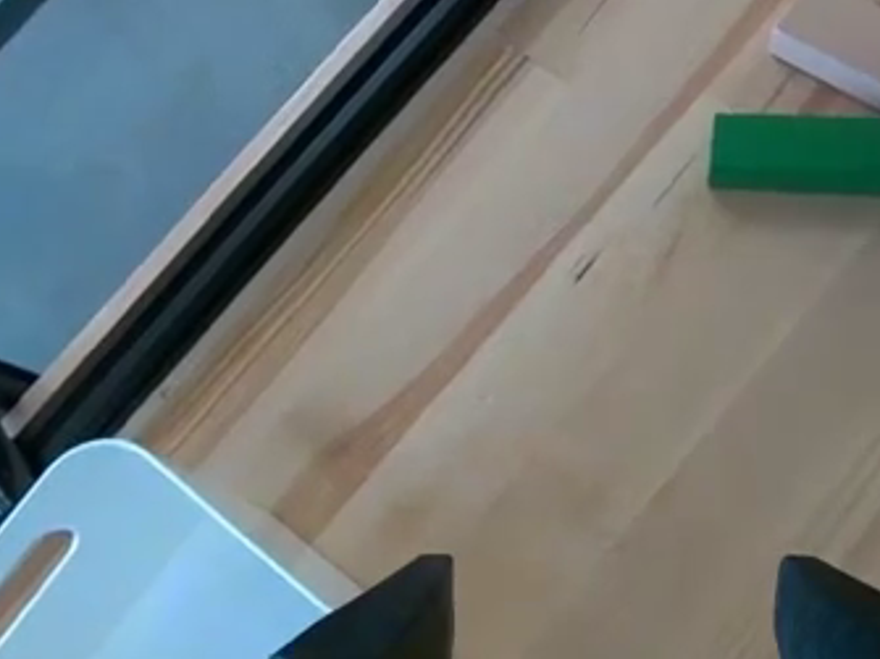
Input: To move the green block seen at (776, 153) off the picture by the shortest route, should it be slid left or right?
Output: right
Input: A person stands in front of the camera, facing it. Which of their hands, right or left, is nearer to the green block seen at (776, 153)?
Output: left
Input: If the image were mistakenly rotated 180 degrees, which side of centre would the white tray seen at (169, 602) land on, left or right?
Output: right
